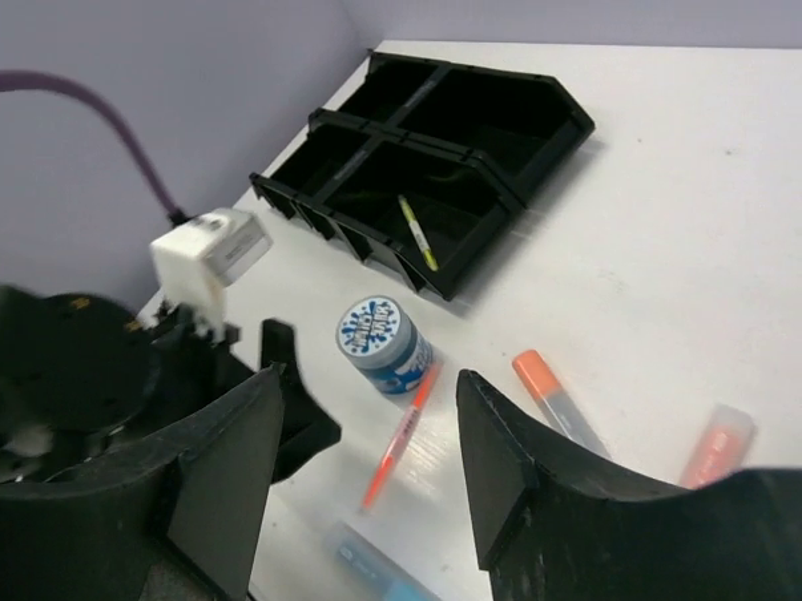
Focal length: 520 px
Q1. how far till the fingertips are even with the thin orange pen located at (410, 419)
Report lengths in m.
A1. Approximately 0.144 meters.

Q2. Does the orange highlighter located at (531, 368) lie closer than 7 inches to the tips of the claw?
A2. No

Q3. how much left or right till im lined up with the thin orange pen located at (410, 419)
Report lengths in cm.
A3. 2.4 centimeters to the right to line up with the thin orange pen located at (410, 419).

